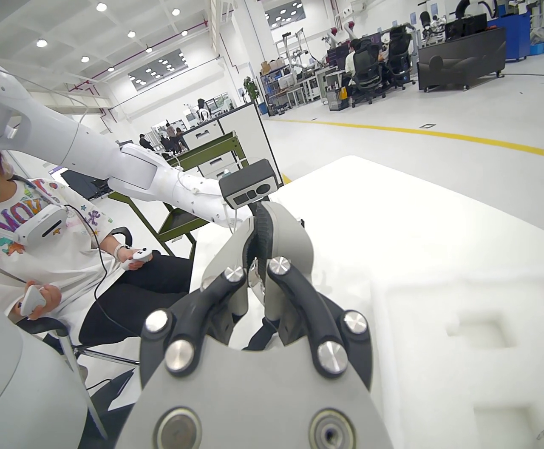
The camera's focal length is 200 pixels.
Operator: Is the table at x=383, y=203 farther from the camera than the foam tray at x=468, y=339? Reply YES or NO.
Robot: YES.
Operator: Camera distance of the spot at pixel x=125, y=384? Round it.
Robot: 60 centimeters or so.
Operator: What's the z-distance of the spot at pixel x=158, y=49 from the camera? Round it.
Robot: Maybe 487 centimeters.
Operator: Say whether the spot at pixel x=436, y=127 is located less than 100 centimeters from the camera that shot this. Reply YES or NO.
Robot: NO.
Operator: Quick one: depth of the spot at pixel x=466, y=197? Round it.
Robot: Around 35 centimeters.
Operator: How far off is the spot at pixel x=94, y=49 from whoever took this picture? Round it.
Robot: Somewhere near 414 centimeters.
